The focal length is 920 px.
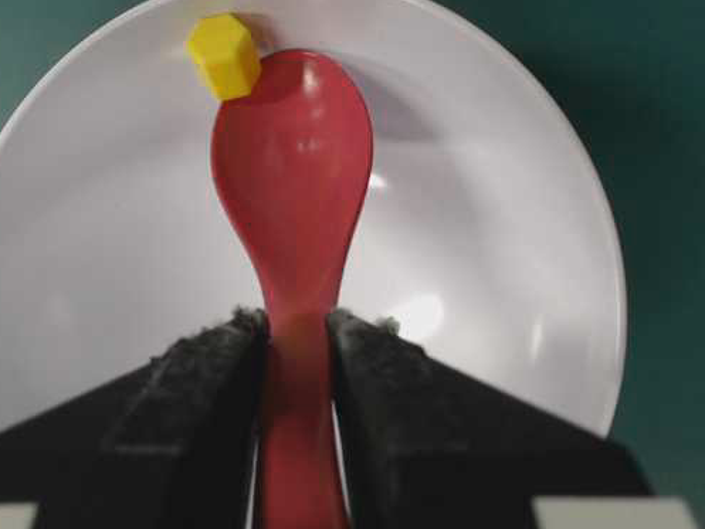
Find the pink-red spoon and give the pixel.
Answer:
(291, 163)

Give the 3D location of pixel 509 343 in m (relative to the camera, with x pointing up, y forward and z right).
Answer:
(-0.020, 0.232, 0.039)

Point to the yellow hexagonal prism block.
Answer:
(223,54)

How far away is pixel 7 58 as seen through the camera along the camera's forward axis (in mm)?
288

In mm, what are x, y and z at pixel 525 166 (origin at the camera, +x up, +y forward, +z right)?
(23, 218, 40)

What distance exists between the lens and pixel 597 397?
0.625 feet

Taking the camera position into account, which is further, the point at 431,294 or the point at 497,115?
the point at 431,294

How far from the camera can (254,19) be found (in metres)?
0.227

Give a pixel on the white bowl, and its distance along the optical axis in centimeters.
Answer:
[78,263], 24.4 centimeters

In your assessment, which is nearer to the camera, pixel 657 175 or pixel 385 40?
pixel 385 40

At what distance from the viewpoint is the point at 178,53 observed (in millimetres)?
230

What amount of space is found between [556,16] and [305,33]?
0.253 feet

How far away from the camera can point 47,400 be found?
0.232 m

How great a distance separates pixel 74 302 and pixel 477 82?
0.389 ft

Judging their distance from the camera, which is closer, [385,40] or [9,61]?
[385,40]

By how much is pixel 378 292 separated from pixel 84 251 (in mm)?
81

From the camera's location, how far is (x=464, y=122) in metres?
0.231

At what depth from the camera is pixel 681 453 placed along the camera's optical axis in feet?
0.837

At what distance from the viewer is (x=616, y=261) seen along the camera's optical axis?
0.192 metres
